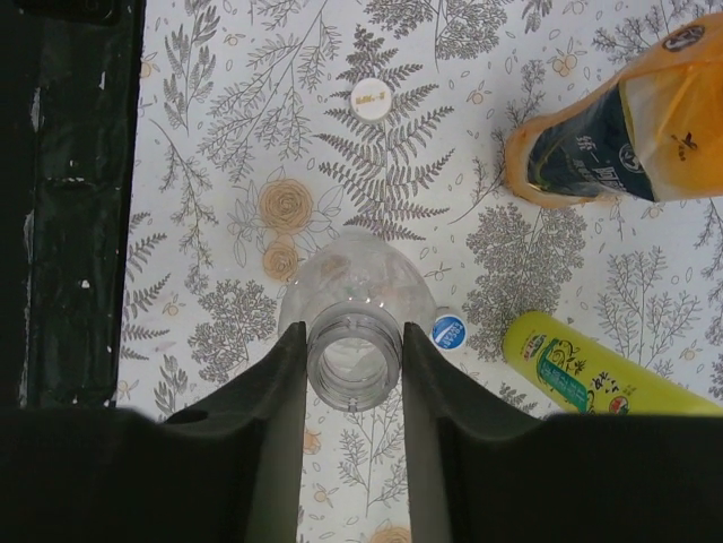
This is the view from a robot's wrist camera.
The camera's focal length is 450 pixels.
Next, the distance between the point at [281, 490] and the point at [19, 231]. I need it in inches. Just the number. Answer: 13.7
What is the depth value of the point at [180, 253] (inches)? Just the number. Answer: 13.0
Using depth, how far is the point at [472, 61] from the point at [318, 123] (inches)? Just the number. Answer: 4.7
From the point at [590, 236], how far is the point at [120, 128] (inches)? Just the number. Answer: 14.1
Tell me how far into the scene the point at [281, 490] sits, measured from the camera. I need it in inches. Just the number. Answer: 3.2
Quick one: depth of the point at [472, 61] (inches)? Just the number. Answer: 12.5
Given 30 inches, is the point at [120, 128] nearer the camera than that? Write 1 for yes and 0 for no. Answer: 1
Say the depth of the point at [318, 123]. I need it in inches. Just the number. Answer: 12.6
